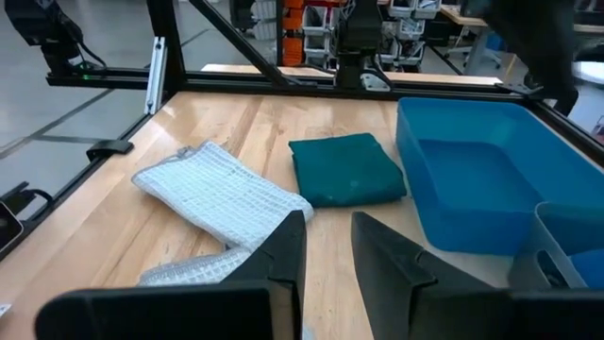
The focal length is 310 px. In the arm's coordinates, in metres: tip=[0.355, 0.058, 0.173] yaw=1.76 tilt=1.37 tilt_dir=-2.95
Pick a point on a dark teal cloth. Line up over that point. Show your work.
Dark teal cloth: pixel (344, 169)
Going straight down, the gripper lands: below the image
Offset right in the image ≈ 0.041 m
Offset up in the image ≈ 0.250 m
Image right, in the arm's axes = (cos(yaw), sin(yaw)) = (cos(1.76), sin(1.76)) = (-0.188, 0.982)
Image up, in the arm's axes = (-sin(yaw), cos(yaw)) = (-0.982, -0.188)
Move = offset right · image right + offset up · image up = 0.041 · (-0.188, 0.982) + 0.250 · (-0.982, -0.188) = (-0.253, -0.007) m
Target = tip + move = (0.355, 0.058) + (-0.253, -0.007) = (0.102, 0.051) m
Length of the move = √((-0.253)² + (-0.007)²) = 0.253 m
Lined up to begin with (within 0.02 m)? 0.253 ≥ 0.02, so no
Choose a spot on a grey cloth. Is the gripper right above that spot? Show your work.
Grey cloth: pixel (217, 193)
Going straight down, the gripper lands: below the image
Offset right in the image ≈ -0.112 m
Offset up in the image ≈ 0.204 m
Image right, in the arm's axes = (cos(yaw), sin(yaw)) = (cos(1.76), sin(1.76)) = (-0.188, 0.982)
Image up, in the arm's axes = (-sin(yaw), cos(yaw)) = (-0.982, -0.188)
Move = offset right · image right + offset up · image up = -0.112 · (-0.188, 0.982) + 0.204 · (-0.982, -0.188) = (-0.179, -0.148) m
Target = tip + move = (0.355, 0.058) + (-0.179, -0.148) = (0.176, -0.090) m
Length of the move = √((-0.179)² + (-0.148)²) = 0.232 m
Lined up (within 0.02 m)? 0.232 ≥ 0.02, so no
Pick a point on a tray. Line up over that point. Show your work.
Tray: pixel (472, 179)
Going straight down, the gripper lands: below the image
Offset right in the image ≈ 0.220 m
Offset up in the image ≈ 0.268 m
Image right, in the arm's axes = (cos(yaw), sin(yaw)) = (cos(1.76), sin(1.76)) = (-0.188, 0.982)
Image up, in the arm's axes = (-sin(yaw), cos(yaw)) = (-0.982, -0.188)
Move = offset right · image right + offset up · image up = 0.220 · (-0.188, 0.982) + 0.268 · (-0.982, -0.188) = (-0.305, 0.166) m
Target = tip + move = (0.355, 0.058) + (-0.305, 0.166) = (0.050, 0.224) m
Length of the move = √((-0.305)² + 0.166²) = 0.347 m
Lined up to begin with (within 0.02 m)? 0.347 ≥ 0.02, so no
